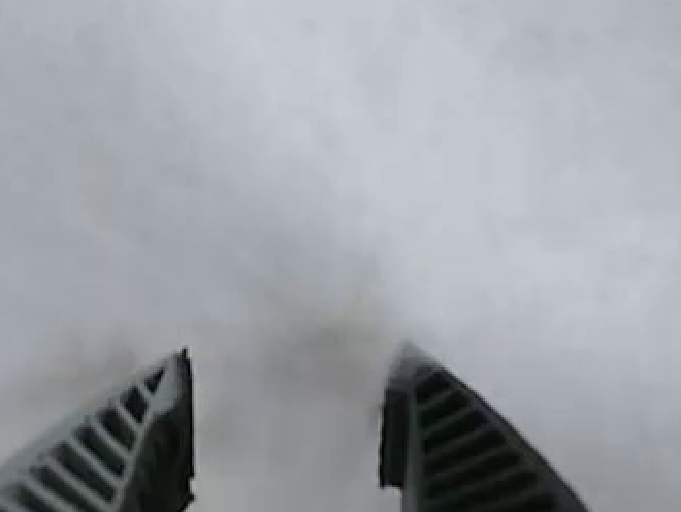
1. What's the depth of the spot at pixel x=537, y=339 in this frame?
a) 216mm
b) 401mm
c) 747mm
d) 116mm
d) 116mm
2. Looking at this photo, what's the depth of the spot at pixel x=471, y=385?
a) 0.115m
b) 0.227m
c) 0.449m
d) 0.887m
a) 0.115m
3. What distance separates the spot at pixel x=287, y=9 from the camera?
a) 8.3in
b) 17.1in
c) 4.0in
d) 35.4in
c) 4.0in
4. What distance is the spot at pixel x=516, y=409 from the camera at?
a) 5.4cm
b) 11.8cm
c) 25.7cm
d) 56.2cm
b) 11.8cm
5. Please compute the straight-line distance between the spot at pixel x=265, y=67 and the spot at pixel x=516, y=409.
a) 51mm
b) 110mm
a) 51mm
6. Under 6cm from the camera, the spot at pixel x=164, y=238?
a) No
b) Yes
a) No
